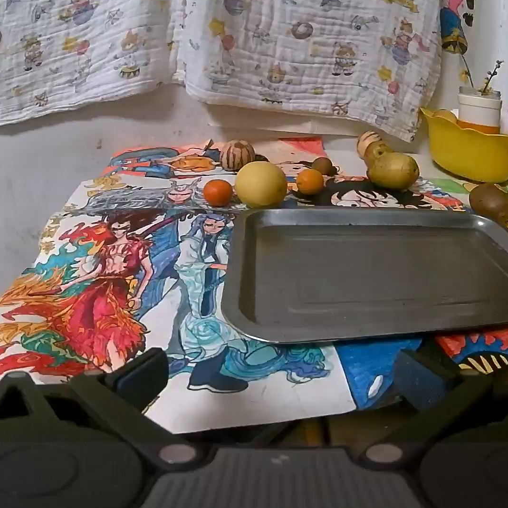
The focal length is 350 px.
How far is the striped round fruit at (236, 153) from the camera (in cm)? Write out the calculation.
Physical span ≈ 5.1 cm
Endpoints: (221, 163), (251, 145)
Span in the image = √((251 - 221)² + (163 - 145)²) = 35 px
Distance from the camera = focal length × physical span / span in the image = 350 × 5.1 / 35 = 51.0 cm
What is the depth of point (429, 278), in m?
0.290
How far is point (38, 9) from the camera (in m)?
0.369
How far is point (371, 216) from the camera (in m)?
0.371
